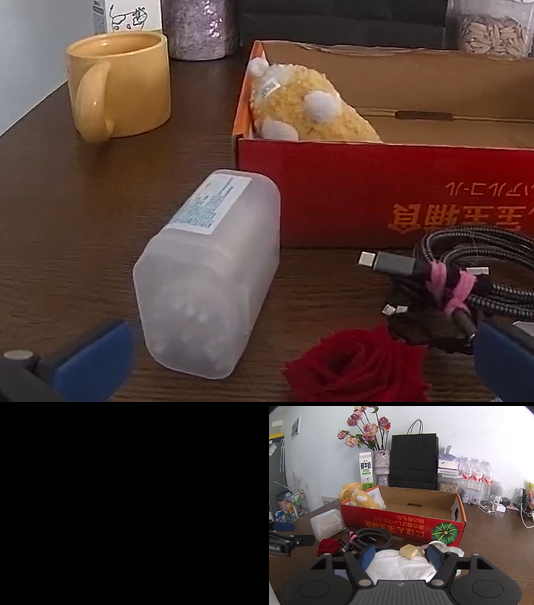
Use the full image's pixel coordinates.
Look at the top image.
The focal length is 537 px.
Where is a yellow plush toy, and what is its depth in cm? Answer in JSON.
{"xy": [307, 110], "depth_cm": 31.2}
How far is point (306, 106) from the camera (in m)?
0.312
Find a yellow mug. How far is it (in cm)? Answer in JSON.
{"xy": [122, 90], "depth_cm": 43.9}
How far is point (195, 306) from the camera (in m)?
0.208
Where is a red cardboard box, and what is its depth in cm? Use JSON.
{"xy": [450, 205], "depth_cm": 30.5}
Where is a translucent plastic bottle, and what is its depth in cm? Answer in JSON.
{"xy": [206, 277], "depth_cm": 20.2}
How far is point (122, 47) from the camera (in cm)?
49.8
